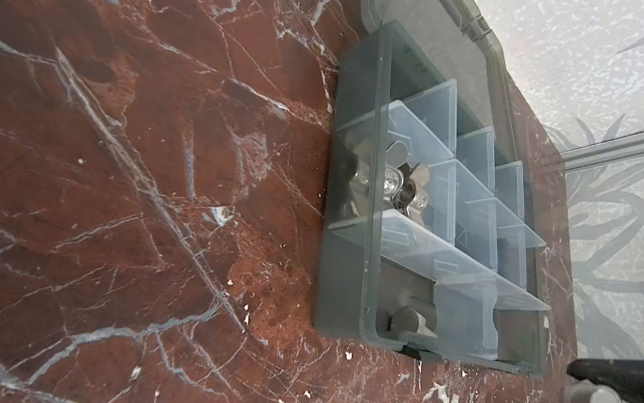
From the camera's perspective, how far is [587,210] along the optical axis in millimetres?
803

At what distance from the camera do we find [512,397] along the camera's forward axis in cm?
44.9

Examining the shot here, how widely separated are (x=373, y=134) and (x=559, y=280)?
0.588 metres

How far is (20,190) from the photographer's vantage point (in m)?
0.152

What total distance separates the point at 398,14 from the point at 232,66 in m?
0.211

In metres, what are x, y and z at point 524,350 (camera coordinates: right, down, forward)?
(0.214, 0.147, 0.412)

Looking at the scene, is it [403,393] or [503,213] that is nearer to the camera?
[403,393]

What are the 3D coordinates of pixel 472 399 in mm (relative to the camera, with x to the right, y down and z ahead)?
(146, 180, 375)

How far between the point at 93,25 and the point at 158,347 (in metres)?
0.133

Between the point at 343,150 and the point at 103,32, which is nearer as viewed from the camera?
the point at 103,32

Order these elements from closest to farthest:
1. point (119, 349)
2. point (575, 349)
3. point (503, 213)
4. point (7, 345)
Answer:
point (7, 345)
point (119, 349)
point (503, 213)
point (575, 349)

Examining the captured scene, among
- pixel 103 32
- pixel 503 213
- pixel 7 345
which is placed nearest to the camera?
pixel 7 345

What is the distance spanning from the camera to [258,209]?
0.230m

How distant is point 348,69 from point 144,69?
0.144 meters

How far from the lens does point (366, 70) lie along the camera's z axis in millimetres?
276

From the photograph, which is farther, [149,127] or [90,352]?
[149,127]

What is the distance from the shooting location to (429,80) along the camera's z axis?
0.323m

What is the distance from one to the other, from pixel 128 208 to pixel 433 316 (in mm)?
254

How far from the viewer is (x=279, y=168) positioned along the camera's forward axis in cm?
24.8

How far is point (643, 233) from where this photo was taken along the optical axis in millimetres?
730

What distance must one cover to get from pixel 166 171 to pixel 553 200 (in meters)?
0.707

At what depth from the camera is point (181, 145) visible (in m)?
0.203

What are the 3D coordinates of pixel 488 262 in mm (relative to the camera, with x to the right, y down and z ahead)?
(134, 47, 321)
